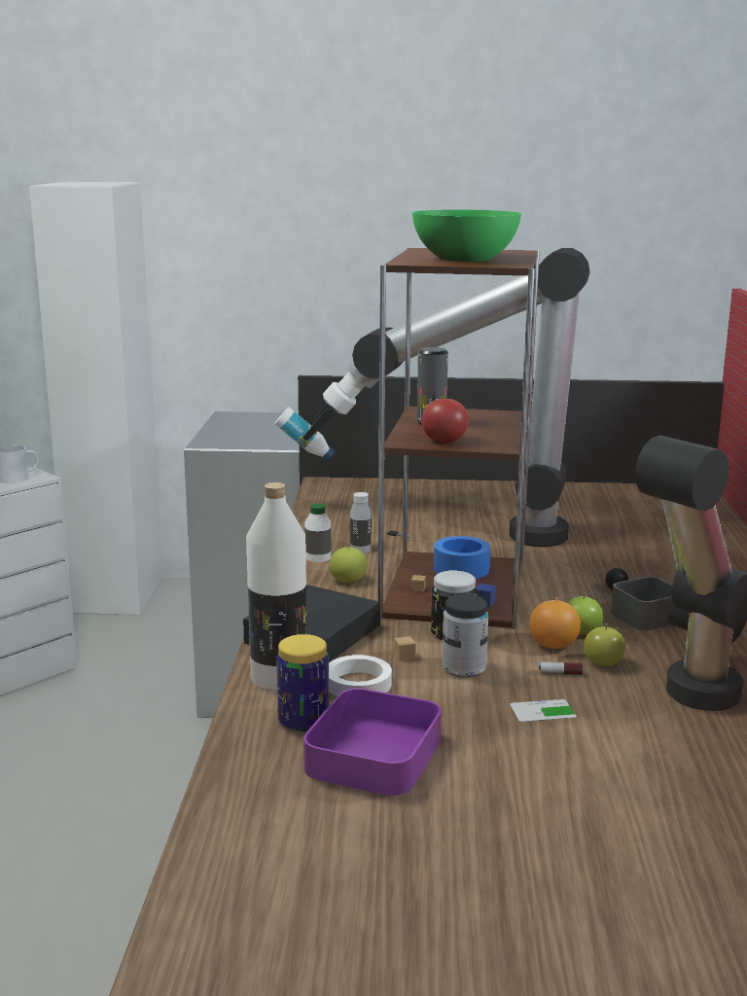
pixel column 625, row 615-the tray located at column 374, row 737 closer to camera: The tray located at column 374, row 737
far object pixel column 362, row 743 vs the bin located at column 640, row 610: The bin located at column 640, row 610
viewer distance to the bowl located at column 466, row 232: 1.73 m
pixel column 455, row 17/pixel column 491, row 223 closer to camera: Pixel column 491, row 223
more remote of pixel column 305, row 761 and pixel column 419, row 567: Pixel column 419, row 567
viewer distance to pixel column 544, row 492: 2.22 m
